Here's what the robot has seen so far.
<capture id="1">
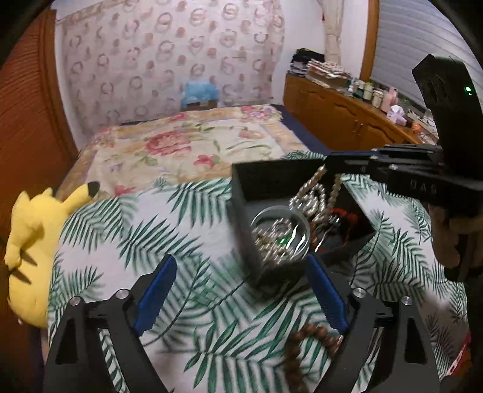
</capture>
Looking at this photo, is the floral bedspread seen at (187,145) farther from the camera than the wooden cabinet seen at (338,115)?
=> No.
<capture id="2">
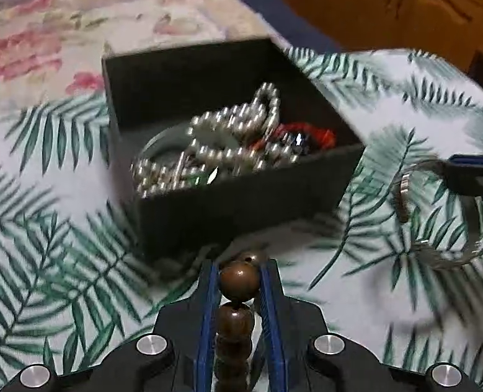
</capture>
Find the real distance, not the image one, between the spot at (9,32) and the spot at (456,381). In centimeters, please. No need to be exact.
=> 127 centimeters.
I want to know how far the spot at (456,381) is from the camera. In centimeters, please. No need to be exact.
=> 6 centimeters.
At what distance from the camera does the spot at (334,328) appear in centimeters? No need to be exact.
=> 19 centimeters.
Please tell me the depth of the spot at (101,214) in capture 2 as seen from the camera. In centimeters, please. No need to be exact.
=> 22 centimeters.
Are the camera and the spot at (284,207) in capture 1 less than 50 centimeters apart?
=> Yes.
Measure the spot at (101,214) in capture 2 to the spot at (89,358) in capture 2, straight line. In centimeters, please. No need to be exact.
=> 9 centimeters.
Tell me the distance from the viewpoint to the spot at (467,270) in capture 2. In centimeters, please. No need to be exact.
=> 22 centimeters.
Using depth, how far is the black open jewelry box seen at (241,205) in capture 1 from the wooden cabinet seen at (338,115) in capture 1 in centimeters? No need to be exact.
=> 157 centimeters.
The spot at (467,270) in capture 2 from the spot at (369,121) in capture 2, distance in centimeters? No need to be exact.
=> 15 centimeters.
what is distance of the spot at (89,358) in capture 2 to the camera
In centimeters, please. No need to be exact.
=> 17 centimeters.
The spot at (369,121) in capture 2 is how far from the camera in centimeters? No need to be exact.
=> 31 centimeters.
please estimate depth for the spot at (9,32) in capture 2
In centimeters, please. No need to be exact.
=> 93 centimeters.
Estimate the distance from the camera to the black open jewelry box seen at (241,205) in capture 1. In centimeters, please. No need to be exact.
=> 17 centimeters.
